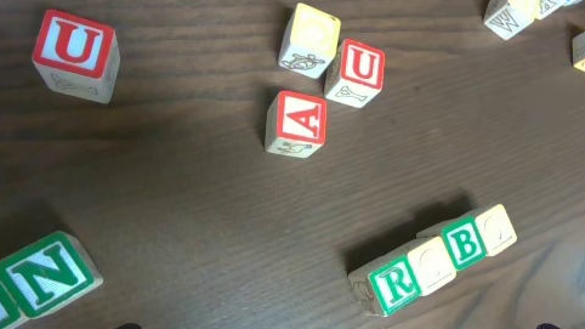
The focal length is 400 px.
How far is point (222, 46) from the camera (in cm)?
25.5
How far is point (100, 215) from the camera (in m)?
0.212
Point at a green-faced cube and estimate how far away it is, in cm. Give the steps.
Location: (49, 273)
Opposite edges: (31, 245), (65, 304)
Size in the image = sqrt((65 - 31)^2 + (304 - 245)^2) = 68 px
Real size: about 3.0 cm
Depth = focal length * real size / size in the image = 400 * 3.0 / 68 = 17.6 cm
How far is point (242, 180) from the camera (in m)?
0.245
